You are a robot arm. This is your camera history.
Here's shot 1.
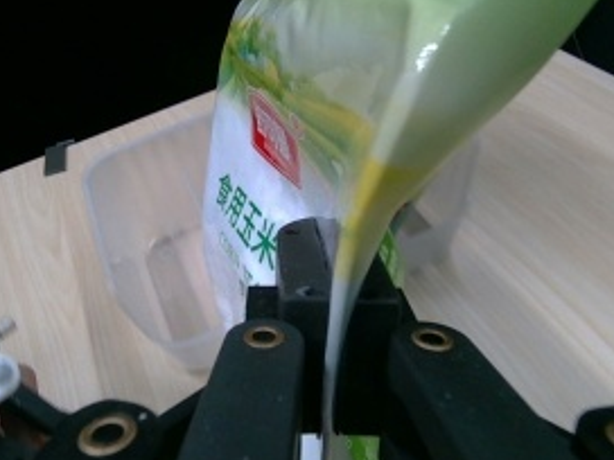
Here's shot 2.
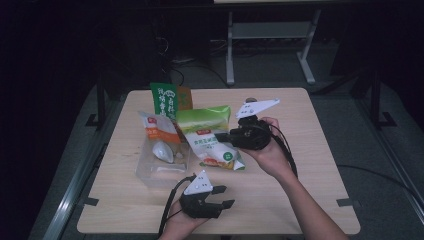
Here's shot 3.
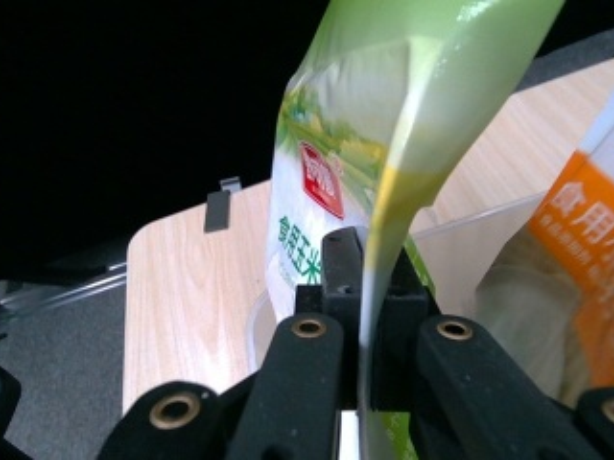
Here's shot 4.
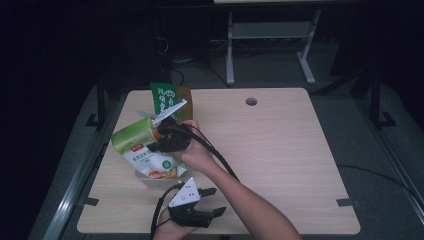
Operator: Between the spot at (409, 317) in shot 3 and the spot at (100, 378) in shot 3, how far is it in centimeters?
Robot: I get 116.7 centimeters.
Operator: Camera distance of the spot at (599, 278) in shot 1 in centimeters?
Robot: It's 34.4 centimeters away.
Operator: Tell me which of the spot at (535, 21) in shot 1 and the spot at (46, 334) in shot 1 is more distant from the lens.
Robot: That would be the spot at (46, 334) in shot 1.
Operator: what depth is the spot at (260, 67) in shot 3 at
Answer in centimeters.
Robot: I'd estimate 80.6 centimeters.
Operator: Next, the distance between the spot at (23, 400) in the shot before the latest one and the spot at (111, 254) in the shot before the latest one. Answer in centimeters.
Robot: Just about 43.3 centimeters.
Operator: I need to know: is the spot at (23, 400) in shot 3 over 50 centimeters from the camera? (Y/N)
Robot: Y
